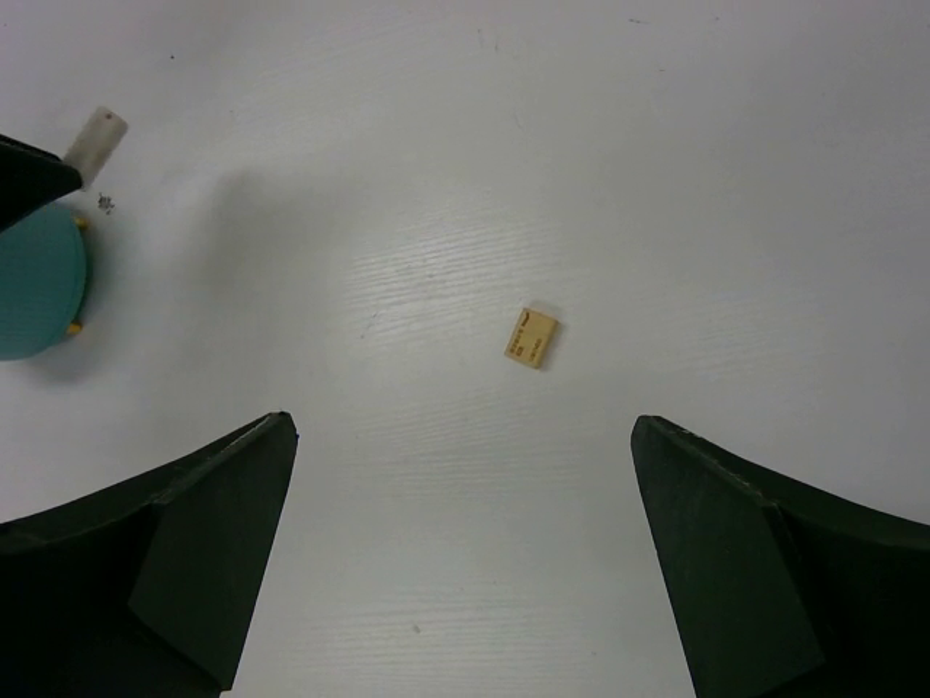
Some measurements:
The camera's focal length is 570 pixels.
Operator: Would you mind estimating how wide the small tan rectangular eraser at x=528, y=345 is?
Robot: 2.2 cm.
Operator: From this vantage point, how far off is the small tan rectangular eraser at x=528, y=345?
Robot: 34.7 cm.
Operator: Longest visible extent of the small tan rectangular eraser at x=528, y=345?
Robot: 3.2 cm.
